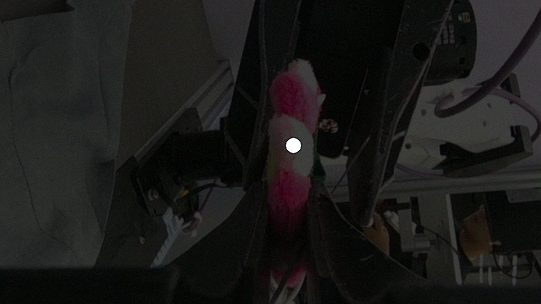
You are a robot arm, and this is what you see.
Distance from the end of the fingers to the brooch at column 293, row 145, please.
My estimate: 0.032 metres.
